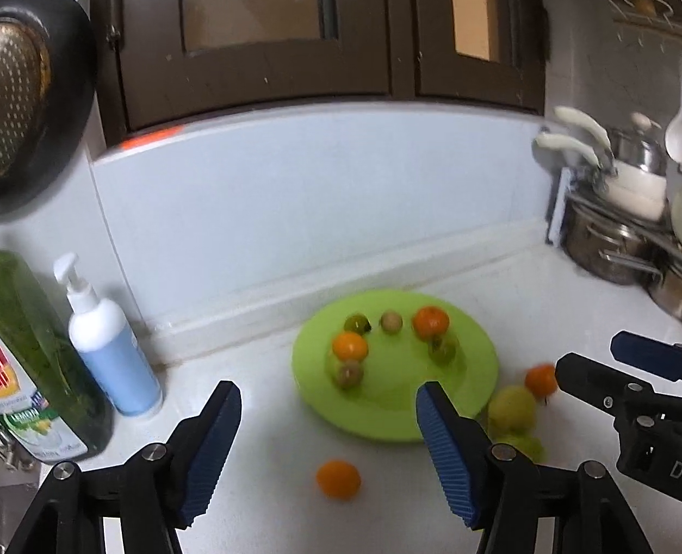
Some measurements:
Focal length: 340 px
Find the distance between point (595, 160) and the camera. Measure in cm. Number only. 43.5
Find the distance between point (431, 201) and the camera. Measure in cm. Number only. 44.2
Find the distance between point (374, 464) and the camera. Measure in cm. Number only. 25.2
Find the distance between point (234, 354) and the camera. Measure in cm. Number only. 37.4
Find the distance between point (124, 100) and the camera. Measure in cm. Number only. 27.3
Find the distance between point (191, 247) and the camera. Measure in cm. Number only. 32.5
